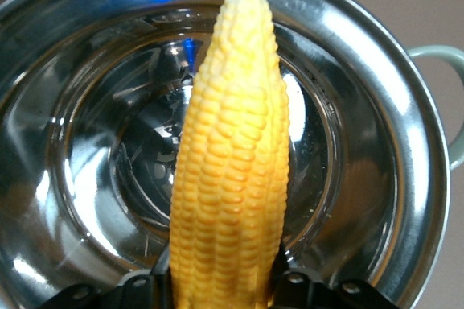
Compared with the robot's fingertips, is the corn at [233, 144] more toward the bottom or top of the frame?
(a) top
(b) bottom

a

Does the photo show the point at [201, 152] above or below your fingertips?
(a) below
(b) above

b

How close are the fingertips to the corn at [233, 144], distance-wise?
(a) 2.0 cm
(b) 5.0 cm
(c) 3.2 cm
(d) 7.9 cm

d

